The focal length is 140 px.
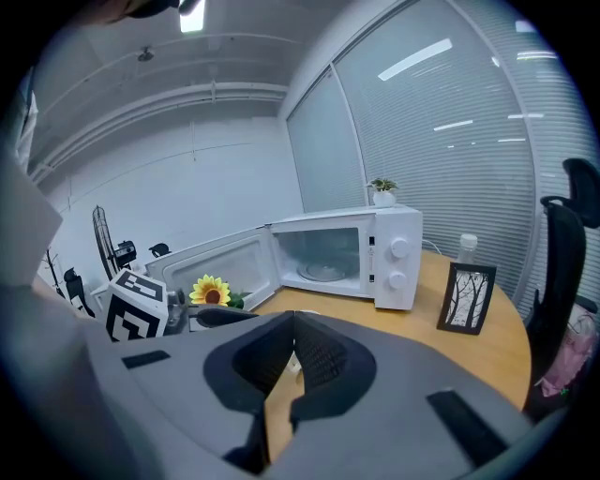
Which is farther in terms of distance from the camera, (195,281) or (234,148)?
(234,148)

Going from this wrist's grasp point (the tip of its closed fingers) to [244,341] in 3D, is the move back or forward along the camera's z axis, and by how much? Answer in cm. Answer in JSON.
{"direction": "back", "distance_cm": 4.5}

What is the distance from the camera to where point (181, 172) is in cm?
143.8

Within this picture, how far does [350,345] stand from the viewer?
5.9 cm

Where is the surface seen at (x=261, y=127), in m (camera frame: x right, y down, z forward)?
(-0.571, -1.705, 1.743)

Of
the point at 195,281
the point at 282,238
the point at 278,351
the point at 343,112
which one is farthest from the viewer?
the point at 343,112

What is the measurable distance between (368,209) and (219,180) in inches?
75.66

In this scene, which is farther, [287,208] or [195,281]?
[287,208]

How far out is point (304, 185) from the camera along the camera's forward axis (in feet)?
6.000

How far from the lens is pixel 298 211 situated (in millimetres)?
2075

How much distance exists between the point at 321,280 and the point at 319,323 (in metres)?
0.381

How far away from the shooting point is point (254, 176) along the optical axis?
180.7 centimetres

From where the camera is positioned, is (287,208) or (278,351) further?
(287,208)

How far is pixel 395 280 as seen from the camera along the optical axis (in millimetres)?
270

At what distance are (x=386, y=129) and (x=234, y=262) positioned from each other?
1.184 m

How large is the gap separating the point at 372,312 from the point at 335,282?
143 mm

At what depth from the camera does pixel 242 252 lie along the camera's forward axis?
39.9cm

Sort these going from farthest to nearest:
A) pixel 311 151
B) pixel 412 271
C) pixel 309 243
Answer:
pixel 311 151
pixel 309 243
pixel 412 271

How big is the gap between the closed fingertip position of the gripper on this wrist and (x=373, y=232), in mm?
283

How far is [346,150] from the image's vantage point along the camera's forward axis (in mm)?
1081

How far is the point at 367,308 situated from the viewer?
13.65 inches

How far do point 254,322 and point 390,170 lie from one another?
1129 mm

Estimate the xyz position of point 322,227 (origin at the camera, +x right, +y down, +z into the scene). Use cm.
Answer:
(6.1, -3.6, 37.5)

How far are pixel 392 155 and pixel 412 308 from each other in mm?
953

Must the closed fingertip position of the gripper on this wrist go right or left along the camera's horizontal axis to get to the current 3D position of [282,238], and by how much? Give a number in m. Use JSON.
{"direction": "left", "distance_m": 0.056}

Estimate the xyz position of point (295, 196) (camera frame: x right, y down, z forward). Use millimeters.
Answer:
(-52, -651, 2015)

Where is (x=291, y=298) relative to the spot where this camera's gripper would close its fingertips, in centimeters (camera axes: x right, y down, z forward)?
(-2.1, 14.5, 35.6)
